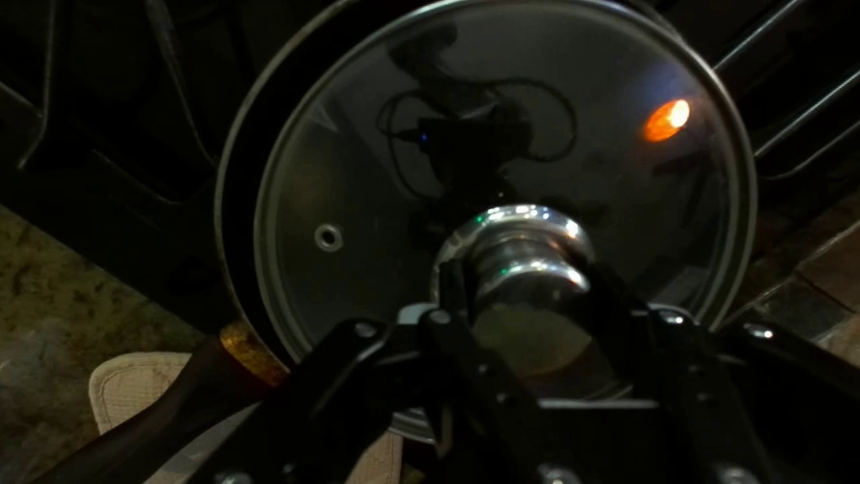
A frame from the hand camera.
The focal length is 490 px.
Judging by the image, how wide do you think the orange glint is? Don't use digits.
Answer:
Twelve millimetres
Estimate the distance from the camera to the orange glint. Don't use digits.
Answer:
One hundred seventy-seven millimetres
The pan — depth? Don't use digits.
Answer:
One hundred seventy-nine millimetres
